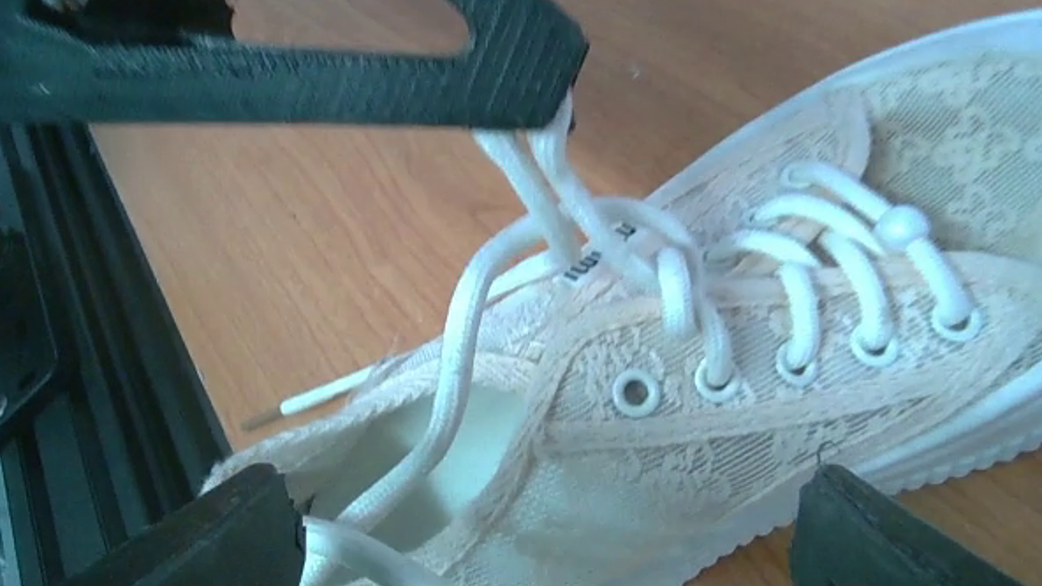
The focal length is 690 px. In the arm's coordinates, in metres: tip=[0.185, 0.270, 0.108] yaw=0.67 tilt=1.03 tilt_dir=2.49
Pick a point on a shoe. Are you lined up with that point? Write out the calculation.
Shoe: pixel (858, 289)
Where the gripper would land if lowered vertically: (634, 547)
Error right in the image ≈ 0.049 m
Error up in the image ≈ 0.044 m
Image right, in the arm's axes = (cos(yaw), sin(yaw)) = (cos(0.67), sin(0.67)) = (0.784, 0.621)
Image up, in the arm's axes = (-sin(yaw), cos(yaw)) = (-0.621, 0.784)
Move = error right * image right + error up * image up = 0.049 * (0.784, 0.621) + 0.044 * (-0.621, 0.784) = (0.011, 0.065) m
New position = tip + move = (0.185, 0.270) + (0.011, 0.065) = (0.196, 0.335) m
Distance to move = sqrt(0.011^2 + 0.065^2) = 0.066 m
Lined up (within 0.02 m)? 0.066 >= 0.02, so no
